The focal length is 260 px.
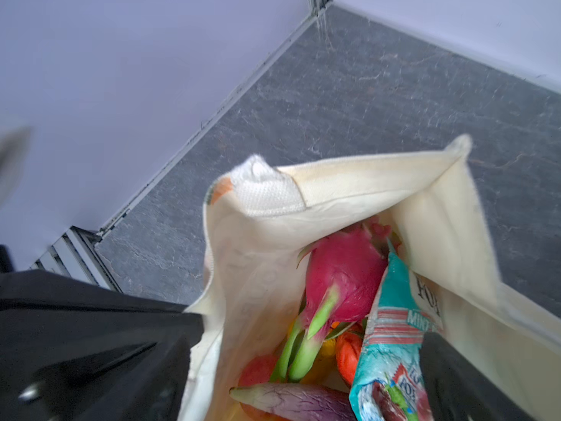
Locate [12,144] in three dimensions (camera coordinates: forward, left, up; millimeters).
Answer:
(398, 375, 88)

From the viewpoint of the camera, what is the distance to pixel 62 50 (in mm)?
374

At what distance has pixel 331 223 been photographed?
0.558ft

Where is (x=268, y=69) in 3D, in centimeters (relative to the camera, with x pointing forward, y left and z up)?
(56.4, 2.3, 29.2)

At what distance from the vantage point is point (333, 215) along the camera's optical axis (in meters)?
0.158

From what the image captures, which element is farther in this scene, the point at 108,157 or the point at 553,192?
the point at 108,157

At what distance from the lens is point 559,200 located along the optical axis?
0.334 meters

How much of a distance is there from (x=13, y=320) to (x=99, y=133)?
439mm

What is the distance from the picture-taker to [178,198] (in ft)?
1.657

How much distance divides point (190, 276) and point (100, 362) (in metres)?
0.308

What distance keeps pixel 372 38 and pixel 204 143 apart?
409 millimetres

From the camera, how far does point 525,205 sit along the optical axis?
13.53 inches

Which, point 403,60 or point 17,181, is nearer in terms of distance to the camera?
point 17,181

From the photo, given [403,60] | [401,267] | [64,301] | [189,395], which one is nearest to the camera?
[64,301]

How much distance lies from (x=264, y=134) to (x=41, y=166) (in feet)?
1.168

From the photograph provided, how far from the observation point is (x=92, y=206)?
1.745 feet

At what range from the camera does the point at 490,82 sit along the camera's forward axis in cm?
41.9

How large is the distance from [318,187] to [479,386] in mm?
95

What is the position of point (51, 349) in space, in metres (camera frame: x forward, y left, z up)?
(0.111, 0.088, -0.050)

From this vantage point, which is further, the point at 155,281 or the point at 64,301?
the point at 155,281

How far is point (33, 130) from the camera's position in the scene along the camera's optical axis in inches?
15.91

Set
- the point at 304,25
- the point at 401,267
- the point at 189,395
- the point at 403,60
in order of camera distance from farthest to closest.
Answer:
1. the point at 304,25
2. the point at 403,60
3. the point at 401,267
4. the point at 189,395

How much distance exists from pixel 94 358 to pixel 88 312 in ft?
0.101
